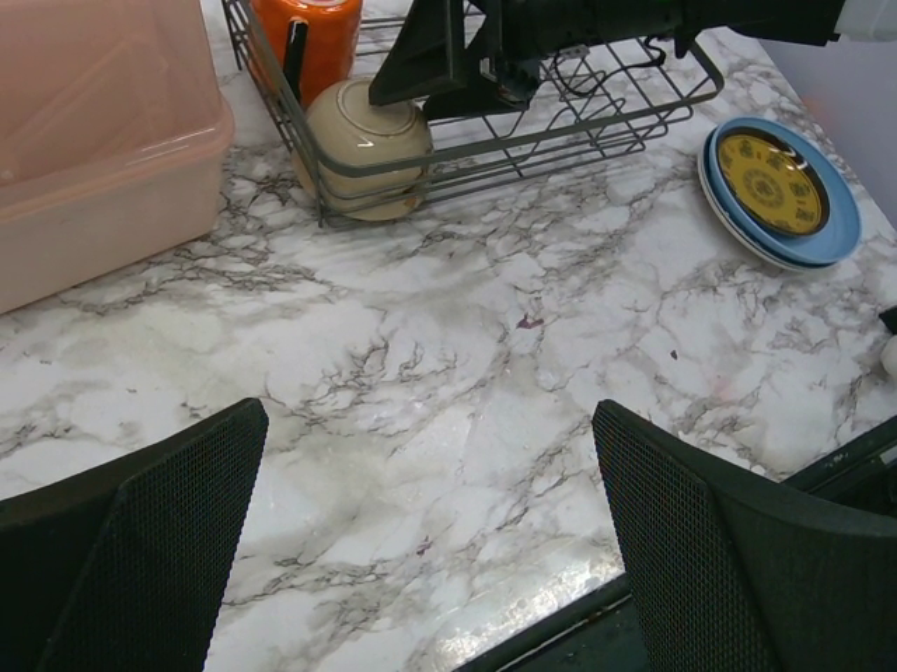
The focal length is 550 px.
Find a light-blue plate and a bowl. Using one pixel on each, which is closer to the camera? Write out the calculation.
Light-blue plate: pixel (827, 248), depth ~ 59.0 cm
Bowl: pixel (359, 133), depth ~ 38.5 cm
Comparison: 38.5 < 59.0
Closer: bowl
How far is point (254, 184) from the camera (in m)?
0.44
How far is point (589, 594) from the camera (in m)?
0.39
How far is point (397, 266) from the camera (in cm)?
45.2
